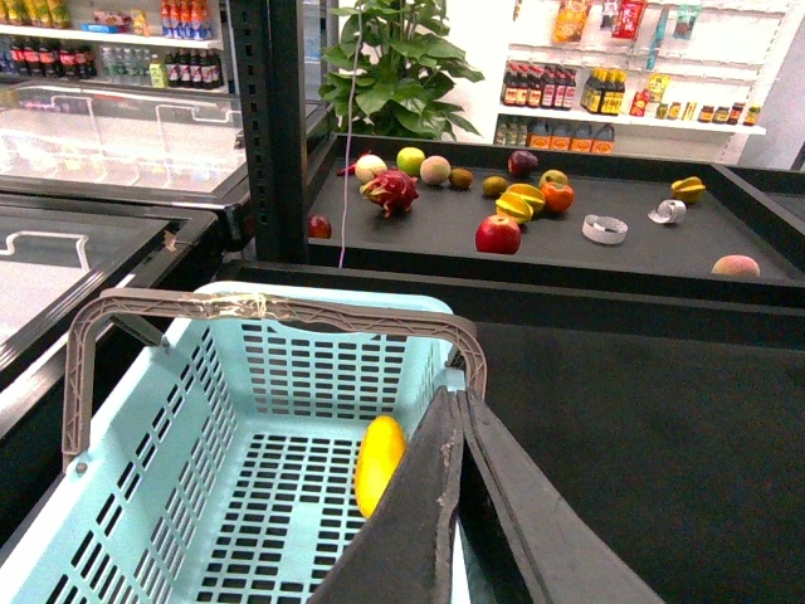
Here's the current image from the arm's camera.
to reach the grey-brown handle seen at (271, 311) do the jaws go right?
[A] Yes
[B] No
B

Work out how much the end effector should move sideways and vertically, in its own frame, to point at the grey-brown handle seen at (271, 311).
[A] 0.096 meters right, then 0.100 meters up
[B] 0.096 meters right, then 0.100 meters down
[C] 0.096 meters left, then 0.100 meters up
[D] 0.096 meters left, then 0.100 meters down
D

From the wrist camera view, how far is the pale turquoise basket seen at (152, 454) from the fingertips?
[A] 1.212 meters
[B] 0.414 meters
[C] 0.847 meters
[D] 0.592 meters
B

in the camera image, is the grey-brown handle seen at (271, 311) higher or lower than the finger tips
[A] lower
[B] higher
B

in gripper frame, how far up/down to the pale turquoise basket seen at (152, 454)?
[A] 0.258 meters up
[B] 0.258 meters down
B

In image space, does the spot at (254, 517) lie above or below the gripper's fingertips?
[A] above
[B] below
B

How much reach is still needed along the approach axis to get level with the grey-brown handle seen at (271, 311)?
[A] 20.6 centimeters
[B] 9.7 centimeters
A

